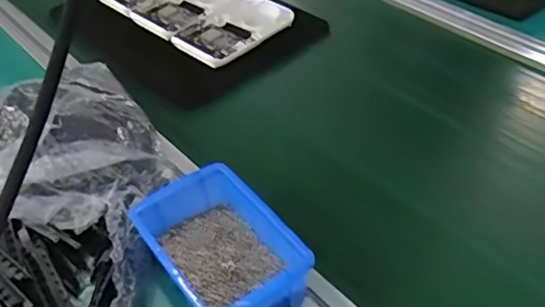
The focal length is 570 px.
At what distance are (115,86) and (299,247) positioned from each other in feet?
1.127

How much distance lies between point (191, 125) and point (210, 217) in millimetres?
167

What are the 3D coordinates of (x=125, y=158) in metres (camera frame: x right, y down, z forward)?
(-0.136, 0.004, 0.527)

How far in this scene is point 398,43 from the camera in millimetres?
838

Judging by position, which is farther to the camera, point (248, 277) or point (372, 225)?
point (372, 225)

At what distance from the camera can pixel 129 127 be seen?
595mm

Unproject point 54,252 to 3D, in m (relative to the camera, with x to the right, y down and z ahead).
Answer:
(-0.196, 0.089, 0.509)

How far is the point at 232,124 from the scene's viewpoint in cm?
69.6

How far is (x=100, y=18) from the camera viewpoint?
0.814 metres

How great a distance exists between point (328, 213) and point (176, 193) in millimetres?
286

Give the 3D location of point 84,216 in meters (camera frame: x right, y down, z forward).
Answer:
(-0.173, 0.058, 0.523)

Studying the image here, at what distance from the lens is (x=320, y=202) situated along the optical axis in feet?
2.431

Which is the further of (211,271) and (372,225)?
(372,225)

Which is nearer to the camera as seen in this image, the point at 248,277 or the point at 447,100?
the point at 248,277

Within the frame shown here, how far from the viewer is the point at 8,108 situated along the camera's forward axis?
0.612m

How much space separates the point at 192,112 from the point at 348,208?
240 millimetres

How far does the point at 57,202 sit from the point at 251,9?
401mm

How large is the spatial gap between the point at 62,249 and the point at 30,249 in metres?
0.032

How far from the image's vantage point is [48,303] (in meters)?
0.482

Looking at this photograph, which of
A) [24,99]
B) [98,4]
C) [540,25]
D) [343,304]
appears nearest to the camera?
[343,304]

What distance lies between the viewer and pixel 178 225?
20.43 inches

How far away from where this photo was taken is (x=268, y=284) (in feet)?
1.430

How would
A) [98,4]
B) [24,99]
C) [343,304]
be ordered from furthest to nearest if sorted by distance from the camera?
[98,4] → [24,99] → [343,304]
